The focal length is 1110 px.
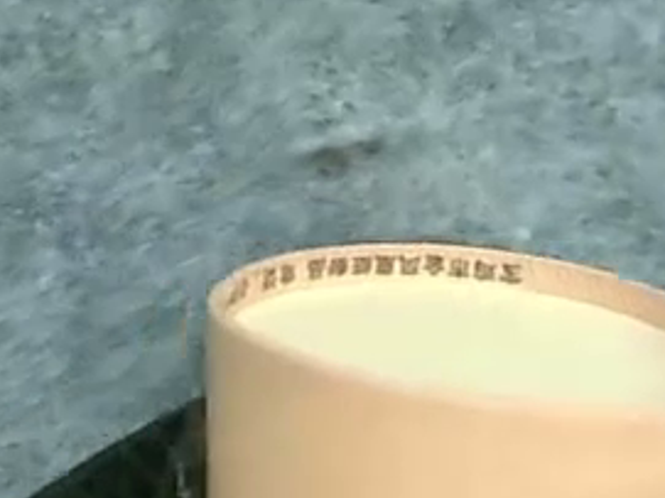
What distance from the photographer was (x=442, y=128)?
133mm

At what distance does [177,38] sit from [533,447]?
6.3cm

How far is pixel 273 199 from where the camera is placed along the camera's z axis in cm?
13.6

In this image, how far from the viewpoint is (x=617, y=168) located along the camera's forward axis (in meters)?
0.136

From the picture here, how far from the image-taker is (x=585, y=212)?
0.138 meters

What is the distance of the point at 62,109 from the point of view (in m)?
0.131

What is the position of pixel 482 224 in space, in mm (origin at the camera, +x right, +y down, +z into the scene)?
(18, -3, 138)

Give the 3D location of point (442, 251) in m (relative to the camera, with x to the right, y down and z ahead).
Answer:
(0.014, 0.000, 0.137)

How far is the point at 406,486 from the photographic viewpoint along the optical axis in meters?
0.098

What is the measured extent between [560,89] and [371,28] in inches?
0.92

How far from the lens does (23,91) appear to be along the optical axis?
130 mm

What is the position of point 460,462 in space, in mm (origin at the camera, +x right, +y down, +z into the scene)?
(11, 18, 97)

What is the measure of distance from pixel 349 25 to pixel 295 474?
0.053 meters

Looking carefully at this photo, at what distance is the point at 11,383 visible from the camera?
14.6cm

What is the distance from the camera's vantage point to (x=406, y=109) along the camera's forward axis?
0.132 meters
